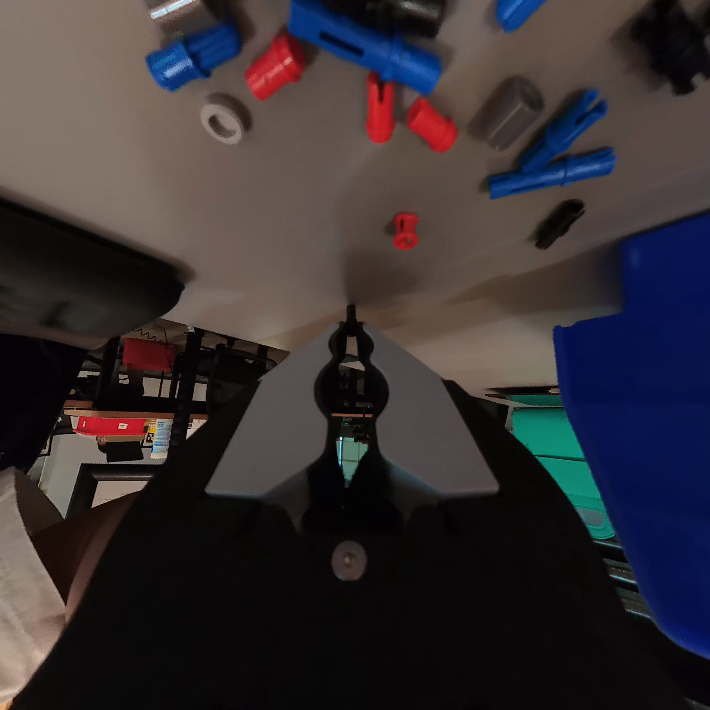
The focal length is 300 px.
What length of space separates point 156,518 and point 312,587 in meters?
0.035

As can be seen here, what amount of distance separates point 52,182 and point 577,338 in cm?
15.8

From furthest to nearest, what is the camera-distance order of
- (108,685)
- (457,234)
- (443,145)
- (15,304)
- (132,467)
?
(132,467), (15,304), (457,234), (443,145), (108,685)

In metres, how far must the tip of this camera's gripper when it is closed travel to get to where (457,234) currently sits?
0.070

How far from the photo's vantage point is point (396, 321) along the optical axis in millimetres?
179

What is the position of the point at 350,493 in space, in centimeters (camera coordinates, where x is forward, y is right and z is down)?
(14.3, -0.2, 6.6)

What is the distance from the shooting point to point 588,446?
8.3cm

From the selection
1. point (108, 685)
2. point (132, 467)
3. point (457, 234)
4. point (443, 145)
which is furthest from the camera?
point (132, 467)

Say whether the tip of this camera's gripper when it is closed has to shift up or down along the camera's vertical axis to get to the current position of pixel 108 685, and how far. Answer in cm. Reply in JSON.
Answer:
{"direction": "down", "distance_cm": 5.7}

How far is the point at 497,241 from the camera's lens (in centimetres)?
9.8

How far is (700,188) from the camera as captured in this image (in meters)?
0.074

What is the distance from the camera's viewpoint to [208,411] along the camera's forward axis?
161.0 centimetres

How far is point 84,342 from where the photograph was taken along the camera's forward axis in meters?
0.279

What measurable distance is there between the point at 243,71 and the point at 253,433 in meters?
0.075

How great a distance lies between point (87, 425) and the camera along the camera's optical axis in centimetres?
162.4

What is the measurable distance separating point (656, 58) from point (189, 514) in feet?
0.369

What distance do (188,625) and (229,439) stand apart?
38 mm

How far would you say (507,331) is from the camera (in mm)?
190

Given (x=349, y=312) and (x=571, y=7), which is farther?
(x=349, y=312)

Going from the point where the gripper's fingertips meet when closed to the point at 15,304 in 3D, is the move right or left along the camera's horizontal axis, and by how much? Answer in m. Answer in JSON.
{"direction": "left", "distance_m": 0.131}

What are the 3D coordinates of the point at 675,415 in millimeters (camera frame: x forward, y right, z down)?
(73, 79, 15)

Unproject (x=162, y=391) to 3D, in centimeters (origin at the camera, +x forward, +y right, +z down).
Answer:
(362.6, -234.3, 43.9)

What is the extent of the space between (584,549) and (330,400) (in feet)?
0.247

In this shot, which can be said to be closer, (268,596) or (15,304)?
(268,596)

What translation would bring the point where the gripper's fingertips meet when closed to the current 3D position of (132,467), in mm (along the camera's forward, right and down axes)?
(309, -344, 190)

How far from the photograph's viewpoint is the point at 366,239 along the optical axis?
100mm

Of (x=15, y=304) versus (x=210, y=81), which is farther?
(x=15, y=304)
